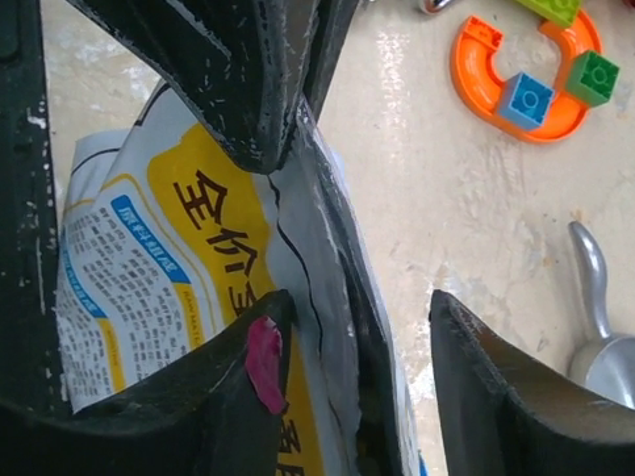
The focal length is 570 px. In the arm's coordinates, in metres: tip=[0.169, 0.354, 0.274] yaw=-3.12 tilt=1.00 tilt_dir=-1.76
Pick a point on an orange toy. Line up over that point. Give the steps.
Orange toy: pixel (476, 80)
Where the gripper would land: (242, 327)
Error right in the image ≈ 0.171 m
Error up in the image ≈ 0.190 m
Image right, in the arm's axes = (cos(yaw), sin(yaw)) = (cos(-3.12), sin(-3.12)) = (-1.000, -0.022)
Image up, in the arm's axes = (-sin(yaw), cos(yaw)) = (0.022, -1.000)
Move = error right × image right + error up × image up = 0.171 × (-1.000, -0.022) + 0.190 × (0.022, -1.000) = (-0.167, -0.194) m
Goal = tip + move = (0.169, 0.354) + (-0.167, -0.194) = (0.002, 0.160) m
Distance to move = √((-0.167)² + (-0.194)²) = 0.256 m
Lined up before the move (within 0.02 m)? 0.256 ≥ 0.02, so no
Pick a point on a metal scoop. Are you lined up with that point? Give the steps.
Metal scoop: pixel (615, 370)
Where the gripper would land: (242, 327)
Error right in the image ≈ 0.290 m
Error up in the image ≈ -0.034 m
Image right, in the arm's axes = (cos(yaw), sin(yaw)) = (cos(-3.12), sin(-3.12)) = (-1.000, -0.022)
Image up, in the arm's axes = (-sin(yaw), cos(yaw)) = (0.022, -1.000)
Move = error right × image right + error up × image up = 0.290 × (-1.000, -0.022) + (-0.034) × (0.022, -1.000) = (-0.291, 0.028) m
Goal = tip + move = (0.169, 0.354) + (-0.291, 0.028) = (-0.122, 0.382) m
Distance to move = √((-0.291)² + 0.028²) = 0.292 m
Lined up (within 0.02 m)? 0.292 ≥ 0.02, so no
